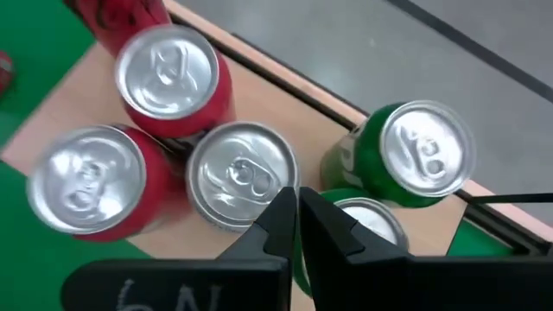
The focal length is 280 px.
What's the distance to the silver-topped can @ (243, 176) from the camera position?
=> 5.7 inches
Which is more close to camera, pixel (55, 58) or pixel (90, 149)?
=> pixel (90, 149)
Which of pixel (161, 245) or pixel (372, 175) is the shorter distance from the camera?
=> pixel (372, 175)
